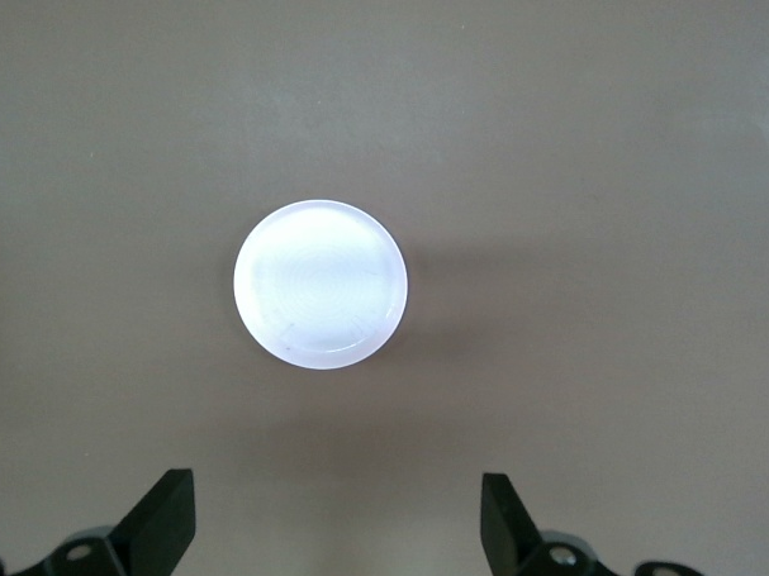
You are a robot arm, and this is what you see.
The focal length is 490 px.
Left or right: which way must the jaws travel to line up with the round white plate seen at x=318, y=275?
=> left
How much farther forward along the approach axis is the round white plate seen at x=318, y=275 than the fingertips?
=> 0.379 m
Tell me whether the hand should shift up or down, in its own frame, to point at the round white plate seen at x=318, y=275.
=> up
